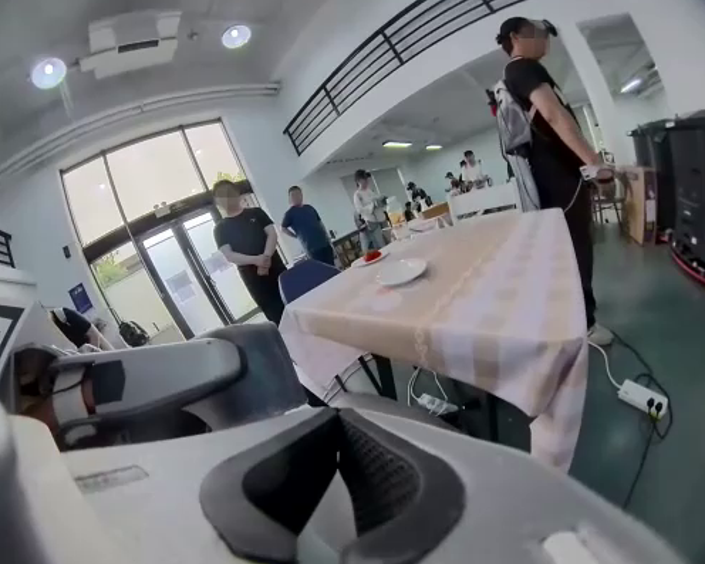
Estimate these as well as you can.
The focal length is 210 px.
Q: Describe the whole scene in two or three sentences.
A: A tilted wide-angle view shows a bright indoor room with white walls, tall glass doors and a railing above. A table covered with a checked cloth holds dishes, one with something red on it, and several people stand around the room. Dark gripper jaws and pale robot parts fill the foreground.
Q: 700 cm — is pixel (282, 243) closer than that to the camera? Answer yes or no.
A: yes
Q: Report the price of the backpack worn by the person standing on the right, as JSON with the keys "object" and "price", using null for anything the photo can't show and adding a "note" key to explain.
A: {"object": "backpack", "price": null, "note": "The price can't be told from the photo."}
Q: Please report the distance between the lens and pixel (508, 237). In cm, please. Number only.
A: 48
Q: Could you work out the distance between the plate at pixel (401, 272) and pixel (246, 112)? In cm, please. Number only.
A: 548
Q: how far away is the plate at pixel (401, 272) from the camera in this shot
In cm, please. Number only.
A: 51
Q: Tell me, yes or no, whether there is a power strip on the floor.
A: Yes, a white one on the right.
